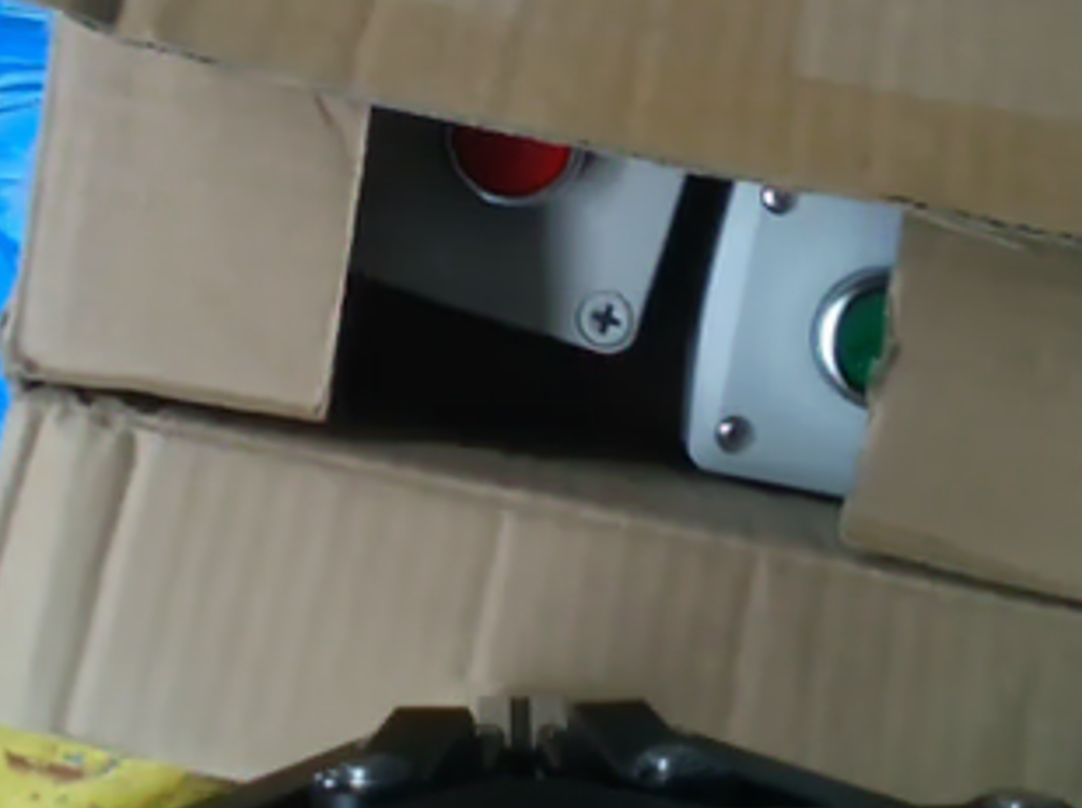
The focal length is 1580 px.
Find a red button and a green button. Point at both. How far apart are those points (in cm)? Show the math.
Red button: pixel (509, 162), depth ≈ 32.2 cm
Green button: pixel (856, 330), depth ≈ 32.7 cm
Difference across the image ≈ 7.9 cm
Depth difference = 32.7 - 32.2 = 0.5 cm
Total distance = √(difference across the image² + depth difference²) = √(7.9² + 0.5²) = 7.9 cm
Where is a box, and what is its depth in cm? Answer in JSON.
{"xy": [593, 341], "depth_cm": 32.8}
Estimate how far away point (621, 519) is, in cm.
27.3
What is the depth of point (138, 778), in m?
0.411
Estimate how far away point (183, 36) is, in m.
0.247
